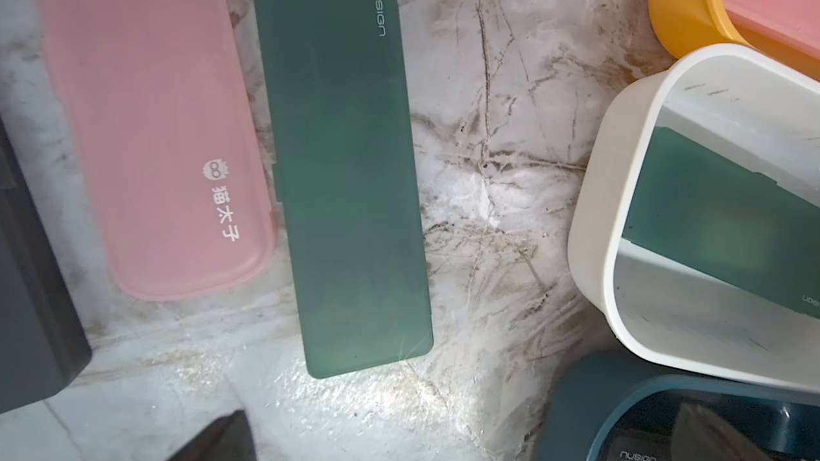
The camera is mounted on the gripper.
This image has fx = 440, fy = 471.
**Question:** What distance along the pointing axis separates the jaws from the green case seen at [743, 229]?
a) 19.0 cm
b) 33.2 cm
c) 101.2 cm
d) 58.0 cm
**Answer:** a)

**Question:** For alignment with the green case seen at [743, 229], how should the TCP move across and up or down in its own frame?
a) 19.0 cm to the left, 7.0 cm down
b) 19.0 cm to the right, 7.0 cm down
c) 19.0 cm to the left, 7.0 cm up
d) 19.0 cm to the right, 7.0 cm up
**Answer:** b)

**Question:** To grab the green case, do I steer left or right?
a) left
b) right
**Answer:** b)

